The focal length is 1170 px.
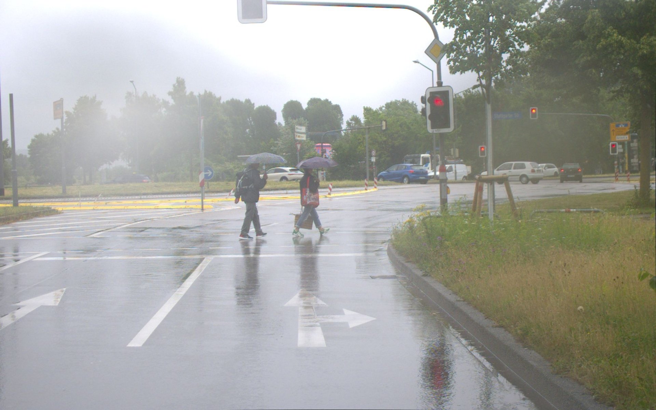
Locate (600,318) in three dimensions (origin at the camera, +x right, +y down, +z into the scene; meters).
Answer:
(2.25, 0.96, 9.56)

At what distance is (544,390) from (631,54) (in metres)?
24.3

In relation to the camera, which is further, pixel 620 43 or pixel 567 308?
pixel 620 43

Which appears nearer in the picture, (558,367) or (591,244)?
(558,367)

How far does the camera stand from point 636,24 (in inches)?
1288

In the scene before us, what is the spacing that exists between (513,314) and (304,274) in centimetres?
1505

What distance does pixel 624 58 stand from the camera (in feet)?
101

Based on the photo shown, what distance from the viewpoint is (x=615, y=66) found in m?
31.2

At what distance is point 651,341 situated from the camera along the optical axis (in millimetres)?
8532

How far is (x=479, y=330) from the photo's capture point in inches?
421

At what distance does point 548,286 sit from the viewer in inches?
452

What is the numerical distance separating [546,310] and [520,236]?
5583 millimetres

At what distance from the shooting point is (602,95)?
36016 millimetres

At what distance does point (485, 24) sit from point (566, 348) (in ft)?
32.2

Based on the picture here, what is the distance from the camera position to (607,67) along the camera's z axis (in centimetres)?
3161

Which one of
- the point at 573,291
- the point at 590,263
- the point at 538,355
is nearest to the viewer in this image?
the point at 538,355

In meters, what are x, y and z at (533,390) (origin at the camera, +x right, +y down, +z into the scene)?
(1.47, 1.33, 8.26)

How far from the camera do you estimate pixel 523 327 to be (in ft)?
32.5

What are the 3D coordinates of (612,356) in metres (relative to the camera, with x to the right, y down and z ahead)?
(1.96, 1.06, 8.00)

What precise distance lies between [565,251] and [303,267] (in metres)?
11.5

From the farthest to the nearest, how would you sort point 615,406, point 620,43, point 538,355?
point 620,43 > point 538,355 > point 615,406

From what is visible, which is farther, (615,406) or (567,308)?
(567,308)

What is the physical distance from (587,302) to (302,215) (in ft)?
50.7
